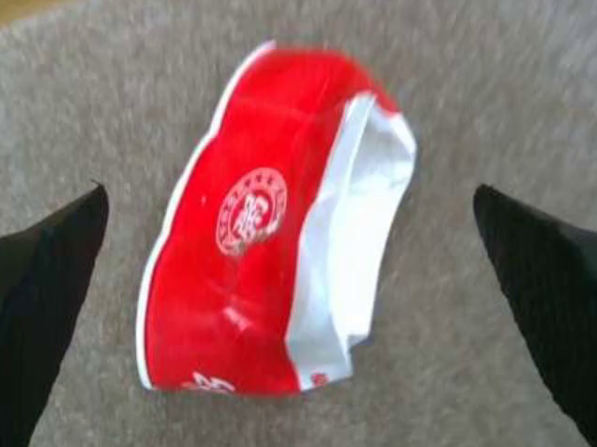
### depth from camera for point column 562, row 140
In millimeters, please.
262 millimeters

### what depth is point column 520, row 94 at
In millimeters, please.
272 millimeters

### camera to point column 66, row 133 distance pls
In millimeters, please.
310 millimeters

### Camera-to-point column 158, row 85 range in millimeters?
313 millimeters

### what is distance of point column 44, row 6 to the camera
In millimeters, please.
346 millimeters

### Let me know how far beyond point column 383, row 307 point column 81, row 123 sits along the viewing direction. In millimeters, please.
62 millimeters

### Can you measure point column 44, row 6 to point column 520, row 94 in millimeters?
354 millimeters

